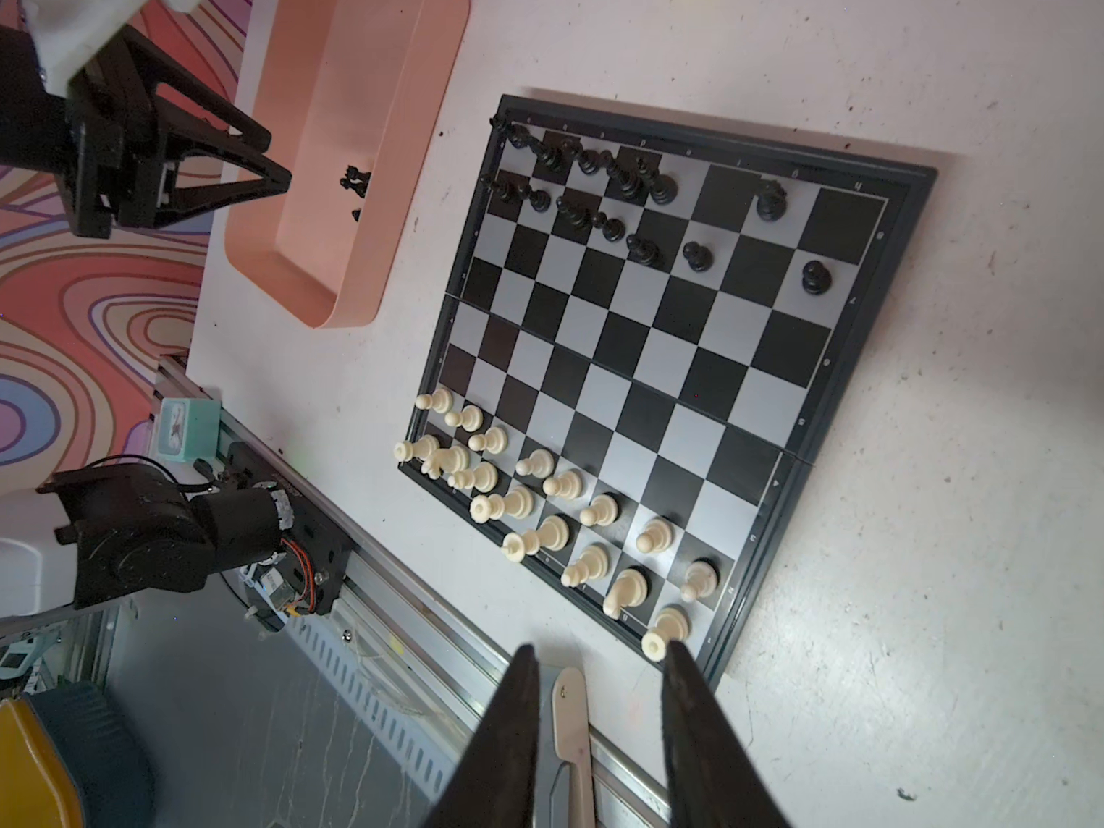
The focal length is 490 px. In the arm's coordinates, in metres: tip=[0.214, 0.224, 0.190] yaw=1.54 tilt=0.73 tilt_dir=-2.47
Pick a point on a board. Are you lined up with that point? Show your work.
Board: pixel (670, 373)
Going straight down, the gripper lands at: (755, 525)
Offset right in the picture ≈ -0.040 m
Offset up in the picture ≈ 0.069 m
Picture right, in the arm's axes = (cos(yaw), sin(yaw)) = (cos(1.54), sin(1.54)) = (0.031, 1.000)
Picture up, in the arm's axes = (-sin(yaw), cos(yaw)) = (-1.000, 0.031)
Move = offset right * picture right + offset up * picture up = -0.040 * (0.031, 1.000) + 0.069 * (-1.000, 0.031) = (-0.070, -0.038) m
New position = tip + move = (0.214, 0.224) + (-0.070, -0.038) = (0.144, 0.186) m
Length of the move = sqrt((-0.070)^2 + (-0.038)^2) = 0.080 m
Lined up (within 0.02 m)? 0.080 >= 0.02, so no
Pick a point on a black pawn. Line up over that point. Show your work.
Black pawn: pixel (815, 271)
Going straight down, the gripper lands at: (755, 525)
Offset right in the picture ≈ 0.031 m
Offset up in the picture ≈ 0.107 m
Picture right, in the arm's axes = (cos(yaw), sin(yaw)) = (cos(1.54), sin(1.54)) = (0.031, 1.000)
Picture up, in the arm's axes = (-sin(yaw), cos(yaw)) = (-1.000, 0.031)
Move = offset right * picture right + offset up * picture up = 0.031 * (0.031, 1.000) + 0.107 * (-1.000, 0.031) = (-0.106, 0.034) m
New position = tip + move = (0.214, 0.224) + (-0.106, 0.034) = (0.108, 0.258) m
Length of the move = sqrt((-0.106)^2 + 0.034^2) = 0.111 m
Lined up already (within 0.02 m)? 0.111 >= 0.02, so no
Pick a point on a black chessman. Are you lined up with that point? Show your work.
Black chessman: pixel (660, 184)
Going straight down, the gripper lands at: (755, 525)
Offset right in the picture ≈ -0.040 m
Offset up in the picture ≈ 0.159 m
Picture right, in the arm's axes = (cos(yaw), sin(yaw)) = (cos(1.54), sin(1.54)) = (0.031, 1.000)
Picture up, in the arm's axes = (-sin(yaw), cos(yaw)) = (-1.000, 0.031)
Move = offset right * picture right + offset up * picture up = -0.040 * (0.031, 1.000) + 0.159 * (-1.000, 0.031) = (-0.160, -0.035) m
New position = tip + move = (0.214, 0.224) + (-0.160, -0.035) = (0.054, 0.189) m
Length of the move = sqrt((-0.160)^2 + (-0.035)^2) = 0.164 m
Lined up (within 0.02 m)? 0.164 >= 0.02, so no
